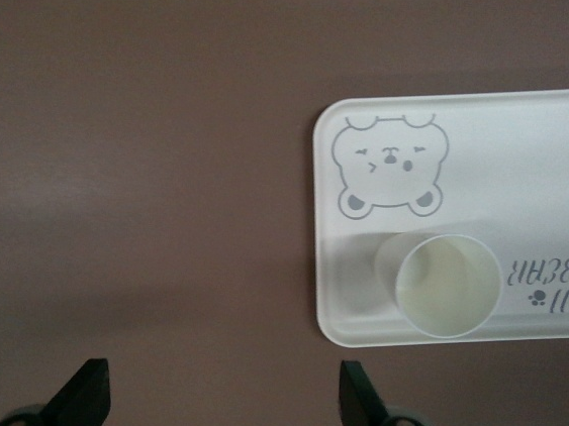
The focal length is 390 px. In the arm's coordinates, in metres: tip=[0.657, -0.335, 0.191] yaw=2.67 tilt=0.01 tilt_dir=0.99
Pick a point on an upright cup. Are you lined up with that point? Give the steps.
Upright cup: pixel (447, 286)
Where the gripper would land: (238, 280)
Offset right in the image ≈ 0.191 m
Offset up in the image ≈ -0.009 m
Image right, in the arm's axes = (cos(yaw), sin(yaw)) = (cos(2.67), sin(2.67)) = (-0.891, 0.454)
Image up, in the arm's axes = (-sin(yaw), cos(yaw)) = (-0.454, -0.891)
Move = offset right × image right + offset up × image up = 0.191 × (-0.891, 0.454) + (-0.009) × (-0.454, -0.891) = (-0.166, 0.095) m
New position = tip + move = (0.657, -0.335) + (-0.166, 0.095) = (0.491, -0.240) m
Distance to move = √((-0.166)² + 0.095²) = 0.191 m
Lined up (within 0.02 m)? 0.191 ≥ 0.02, so no
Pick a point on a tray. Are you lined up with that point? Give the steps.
Tray: pixel (518, 148)
Where the gripper would land: (238, 280)
Offset right in the image ≈ 0.252 m
Offset up in the image ≈ 0.114 m
Image right, in the arm's axes = (cos(yaw), sin(yaw)) = (cos(2.67), sin(2.67)) = (-0.891, 0.454)
Image up, in the arm's axes = (-sin(yaw), cos(yaw)) = (-0.454, -0.891)
Move = offset right × image right + offset up × image up = 0.252 × (-0.891, 0.454) + 0.114 × (-0.454, -0.891) = (-0.276, 0.013) m
New position = tip + move = (0.657, -0.335) + (-0.276, 0.013) = (0.381, -0.322) m
Distance to move = √((-0.276)² + 0.013²) = 0.276 m
Lined up (within 0.02 m)? 0.276 ≥ 0.02, so no
